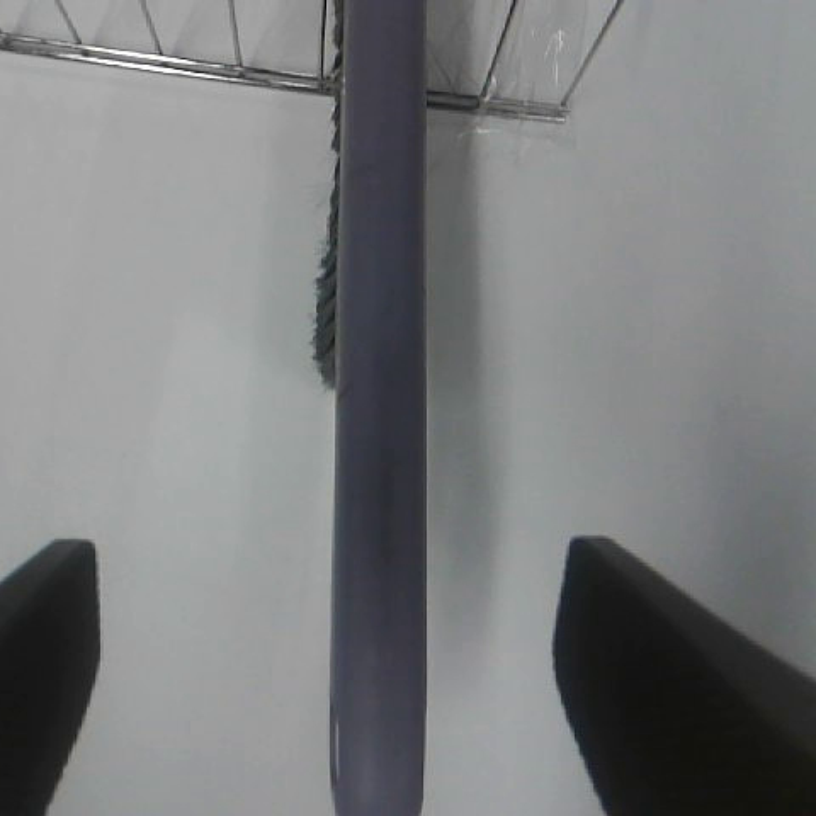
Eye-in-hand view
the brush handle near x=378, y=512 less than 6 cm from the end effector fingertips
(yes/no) no
